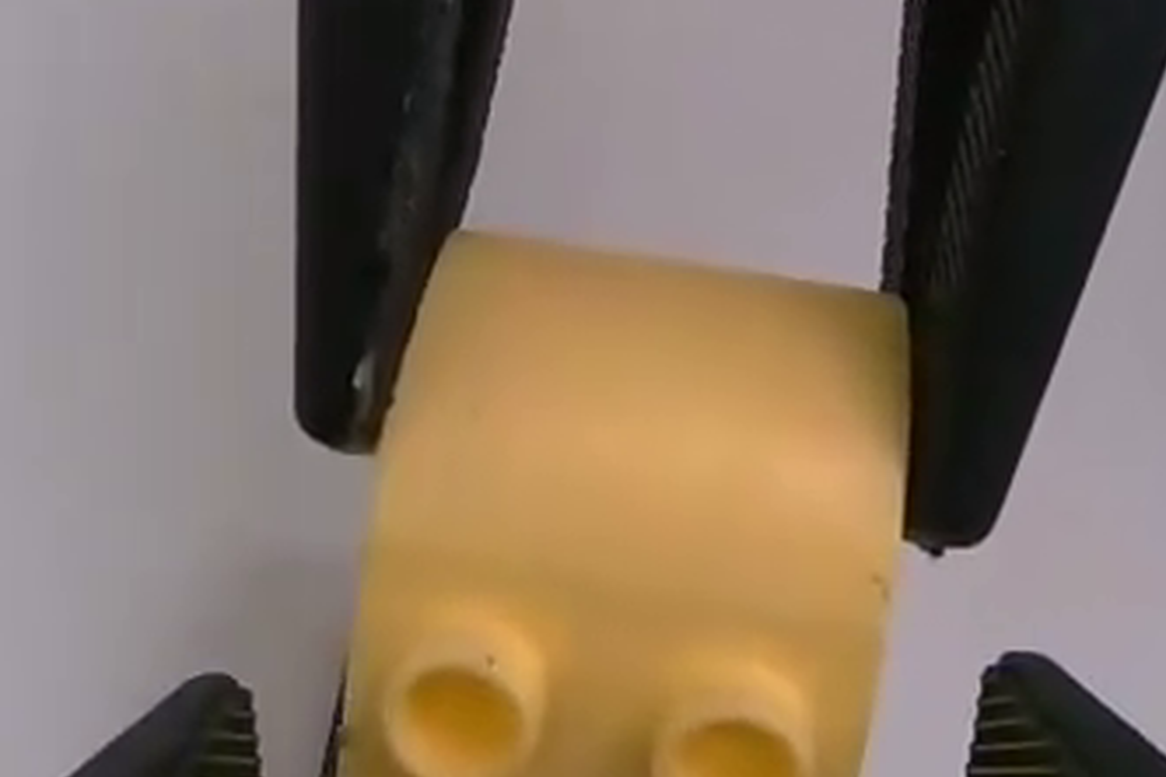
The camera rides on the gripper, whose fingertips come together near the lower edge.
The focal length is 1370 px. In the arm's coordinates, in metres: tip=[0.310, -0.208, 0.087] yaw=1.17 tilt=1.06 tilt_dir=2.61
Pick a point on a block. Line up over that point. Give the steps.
Block: at (621, 621)
Going straight down, the gripper lands at: (622, 739)
Offset right in the image ≈ -0.005 m
Offset up in the image ≈ 0.001 m
Image right, in the arm's axes = (cos(yaw), sin(yaw)) = (cos(1.17), sin(1.17)) = (0.390, 0.921)
Image up, in the arm's axes = (-sin(yaw), cos(yaw)) = (-0.921, 0.390)
Move = offset right · image right + offset up · image up = -0.005 · (0.390, 0.921) + 0.001 · (-0.921, 0.390) = (-0.003, -0.004) m
Goal = tip + move = (0.310, -0.208) + (-0.003, -0.004) = (0.307, -0.212) m
Length of the move = √((-0.003)² + (-0.004)²) = 0.005 m
Lined up before the move (within 0.02 m)? 0.005 < 0.02, so yes
